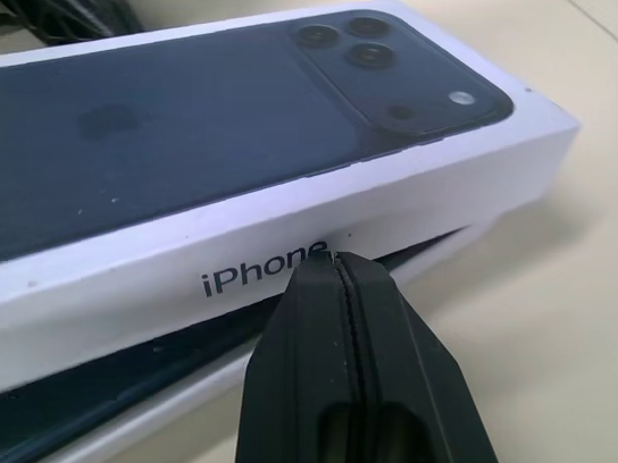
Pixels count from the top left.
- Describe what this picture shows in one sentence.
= A dark gripper points at a white iPhone box with a dark phone pictured on its lid, which rests on another dark and white item on a pale surface.
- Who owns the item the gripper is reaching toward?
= The photo can't tell who owns it.
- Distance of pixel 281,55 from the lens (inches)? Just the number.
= 5.2
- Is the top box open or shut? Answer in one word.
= Shut
